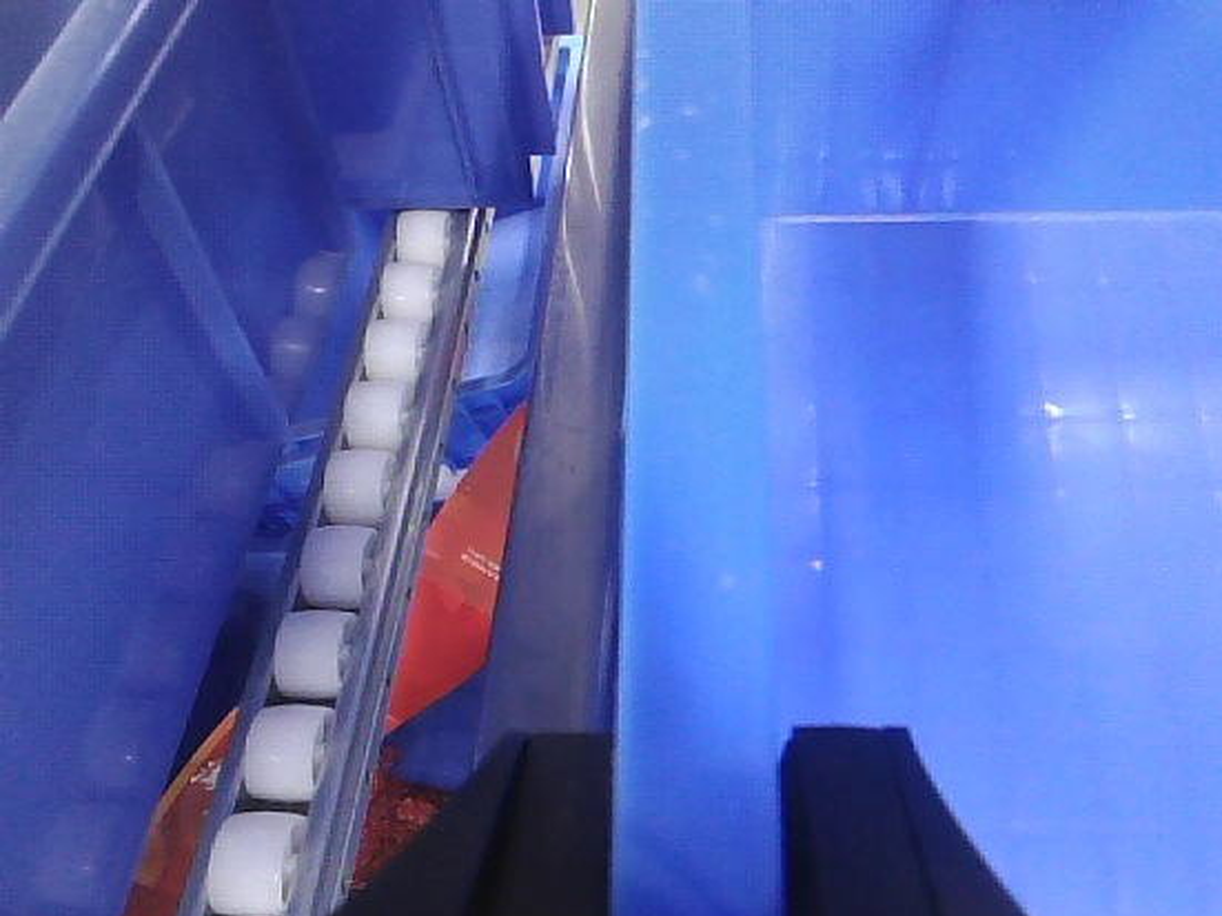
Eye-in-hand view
- Would it be wrong to say the white roller track is in the left half of the picture?
- No
- Reading the photo left to right like a line of English text, do you come to the white roller track after or before the photo's centre?
- Before
